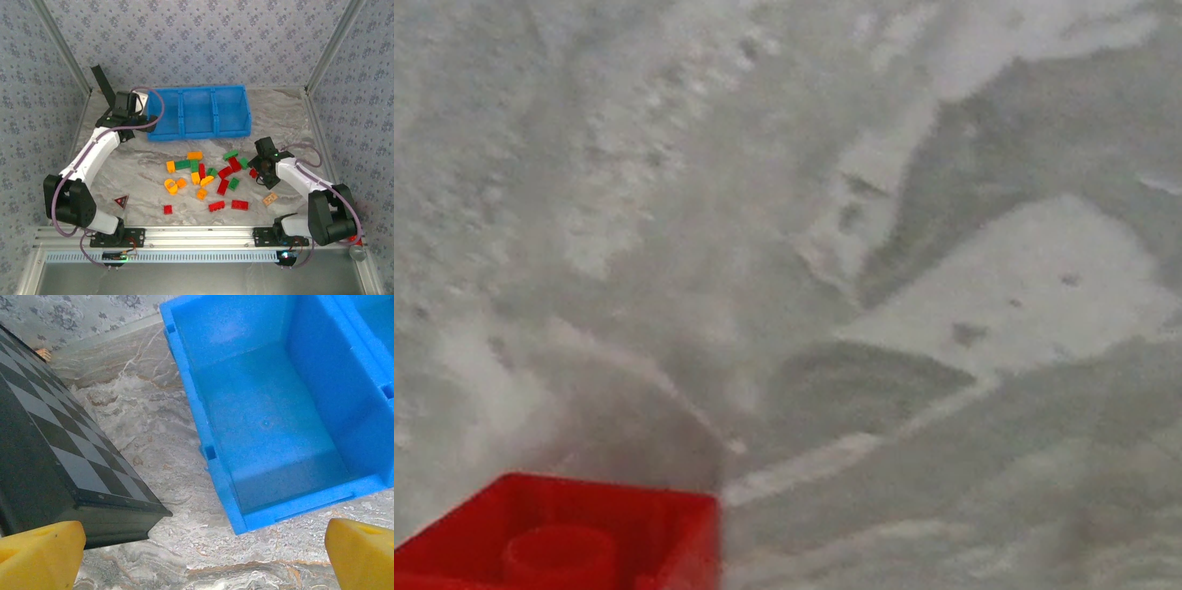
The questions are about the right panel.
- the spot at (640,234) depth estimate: 10.7 cm.
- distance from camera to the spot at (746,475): 11.0 cm.
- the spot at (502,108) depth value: 10.7 cm.
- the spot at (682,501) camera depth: 10.7 cm.
